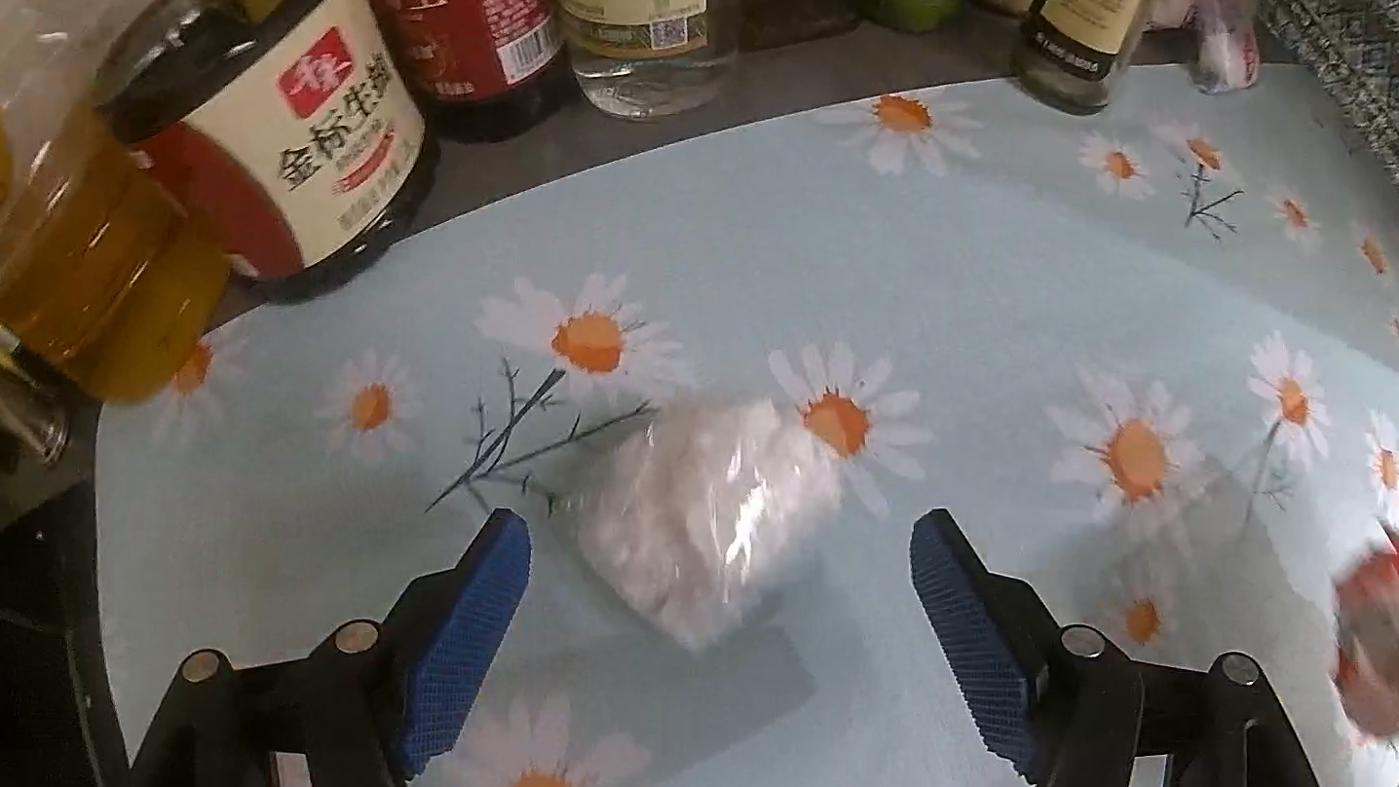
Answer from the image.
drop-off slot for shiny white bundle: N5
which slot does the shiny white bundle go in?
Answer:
It goes in slot N5.
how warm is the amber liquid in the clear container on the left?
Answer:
Can't tell its temperature from a photo.
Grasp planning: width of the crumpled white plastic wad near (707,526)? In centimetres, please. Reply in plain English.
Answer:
For the crumpled white plastic wad near (707,526), the width is 5.5 cm.
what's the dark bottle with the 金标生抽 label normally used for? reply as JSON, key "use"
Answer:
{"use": "seasoning food"}
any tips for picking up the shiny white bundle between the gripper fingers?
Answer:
Close the fingers slowly and grip it lightly so the thin wrapping doesn't tear.
